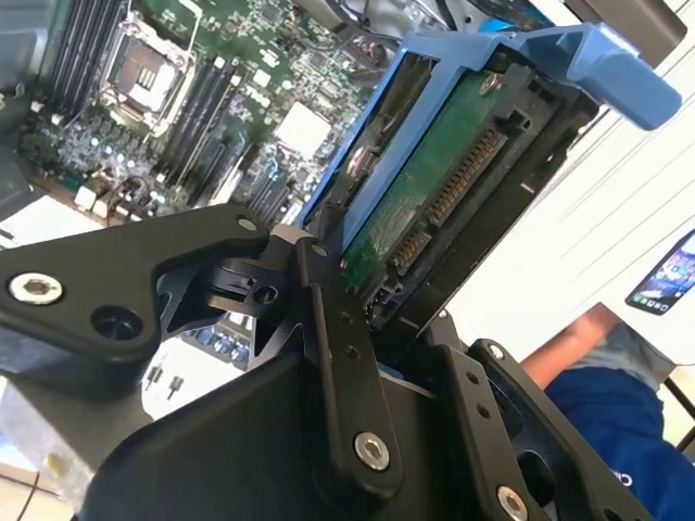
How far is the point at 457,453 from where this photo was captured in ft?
0.262

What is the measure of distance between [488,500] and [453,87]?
3.76 inches

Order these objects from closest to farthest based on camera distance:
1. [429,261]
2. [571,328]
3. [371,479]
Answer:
[371,479], [429,261], [571,328]

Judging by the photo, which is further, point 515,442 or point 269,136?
point 269,136

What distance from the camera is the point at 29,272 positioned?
0.217 ft

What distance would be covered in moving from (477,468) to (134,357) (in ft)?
0.195

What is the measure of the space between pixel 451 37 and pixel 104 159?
0.465 meters

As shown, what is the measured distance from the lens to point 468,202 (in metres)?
0.100

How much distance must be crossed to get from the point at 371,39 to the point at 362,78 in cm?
3.7

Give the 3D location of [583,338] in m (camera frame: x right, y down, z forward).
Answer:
(0.508, 0.171, 0.913)

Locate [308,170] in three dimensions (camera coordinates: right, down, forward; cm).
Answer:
(-4.1, -9.7, 48.0)

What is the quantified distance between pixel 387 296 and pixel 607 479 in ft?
0.205

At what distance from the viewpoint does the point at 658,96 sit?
0.258 ft

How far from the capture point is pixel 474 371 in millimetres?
100

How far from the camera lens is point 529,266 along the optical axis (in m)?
0.565

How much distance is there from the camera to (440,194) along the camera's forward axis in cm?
10.3

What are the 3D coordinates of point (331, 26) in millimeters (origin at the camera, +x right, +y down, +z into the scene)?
(-13, -222, 410)

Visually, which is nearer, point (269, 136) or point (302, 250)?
point (302, 250)

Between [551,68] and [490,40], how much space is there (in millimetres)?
18

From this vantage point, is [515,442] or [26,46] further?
[26,46]

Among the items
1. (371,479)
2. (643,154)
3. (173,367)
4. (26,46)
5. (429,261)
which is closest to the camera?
(371,479)

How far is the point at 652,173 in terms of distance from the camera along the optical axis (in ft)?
1.599

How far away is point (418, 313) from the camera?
0.370 feet
